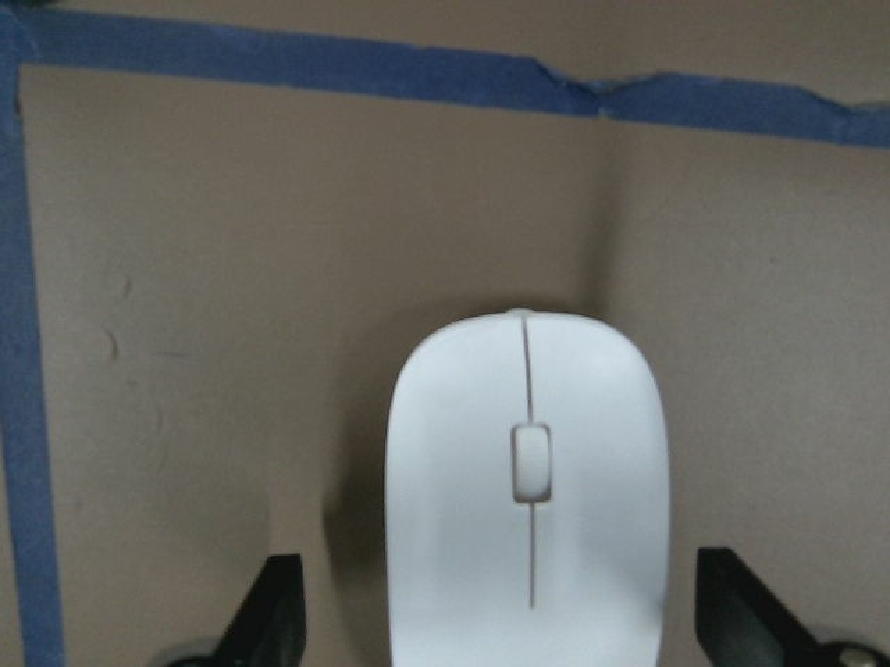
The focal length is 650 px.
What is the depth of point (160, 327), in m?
0.137
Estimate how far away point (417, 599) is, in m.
0.133
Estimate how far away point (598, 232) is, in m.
0.139
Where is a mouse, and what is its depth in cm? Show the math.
Location: (526, 485)
Opposite edges: (385, 487), (668, 487)
Size in the image = 668 - 385 = 283 px
Physical size ≈ 5.8 cm
Distance = focal length * physical size / size in the image = 650 * 5.8 / 283 = 13.3 cm
